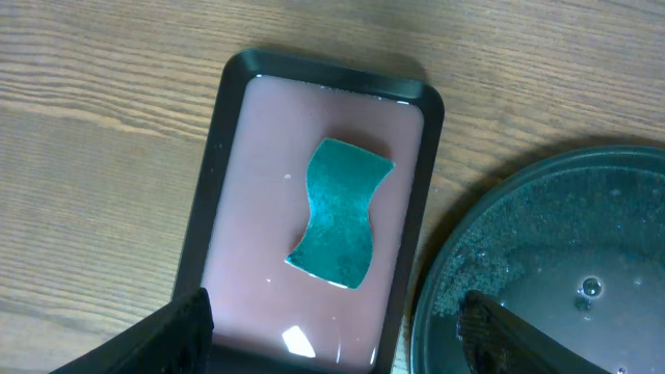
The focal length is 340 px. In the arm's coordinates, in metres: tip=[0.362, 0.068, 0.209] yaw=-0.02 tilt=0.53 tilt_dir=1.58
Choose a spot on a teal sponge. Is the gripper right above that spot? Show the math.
Teal sponge: at (342, 212)
Where the gripper would land: (337, 243)
Gap right in the image: about 0.003 m
Gap up in the image: about 0.026 m
Image right, in the arm's axes = (cos(yaw), sin(yaw)) = (cos(-0.02), sin(-0.02)) = (1.000, -0.020)
Image up, in the arm's axes = (-sin(yaw), cos(yaw)) = (0.020, 1.000)
Move = gap right * image right + gap up * image up = 0.003 * (1.000, -0.020) + 0.026 * (0.020, 1.000) = (0.004, 0.026) m
Goal = tip + move = (0.362, 0.068) + (0.004, 0.026) = (0.366, 0.094) m
Distance to move = sqrt(0.004^2 + 0.026^2) = 0.026 m
Lined up (within 0.02 m)? 0.026 >= 0.02, so no
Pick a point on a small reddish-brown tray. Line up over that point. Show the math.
Small reddish-brown tray: at (213, 209)
Where the gripper would land: (337, 243)
Gap right in the image: about -0.114 m
Gap up in the image: about 0.028 m
Image right, in the arm's axes = (cos(yaw), sin(yaw)) = (cos(-0.02), sin(-0.02)) = (1.000, -0.020)
Image up, in the arm's axes = (-sin(yaw), cos(yaw)) = (0.020, 1.000)
Move = gap right * image right + gap up * image up = -0.114 * (1.000, -0.020) + 0.028 * (0.020, 1.000) = (-0.113, 0.030) m
Goal = tip + move = (0.362, 0.068) + (-0.113, 0.030) = (0.249, 0.098) m
Distance to move = sqrt((-0.113)^2 + 0.030^2) = 0.117 m
Lined up already (within 0.02 m)? 0.117 >= 0.02, so no
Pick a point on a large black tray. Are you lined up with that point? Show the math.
Large black tray: at (414, 208)
Where the gripper would land: (337, 243)
Gap right in the image: about 0.068 m
Gap up in the image: about 0.030 m
Image right, in the arm's axes = (cos(yaw), sin(yaw)) = (cos(-0.02), sin(-0.02)) = (1.000, -0.020)
Image up, in the arm's axes = (-sin(yaw), cos(yaw)) = (0.020, 1.000)
Move = gap right * image right + gap up * image up = 0.068 * (1.000, -0.020) + 0.030 * (0.020, 1.000) = (0.069, 0.029) m
Goal = tip + move = (0.362, 0.068) + (0.069, 0.029) = (0.431, 0.097) m
Distance to move = sqrt(0.069^2 + 0.029^2) = 0.075 m
Lined up (within 0.02 m)? 0.075 >= 0.02, so no
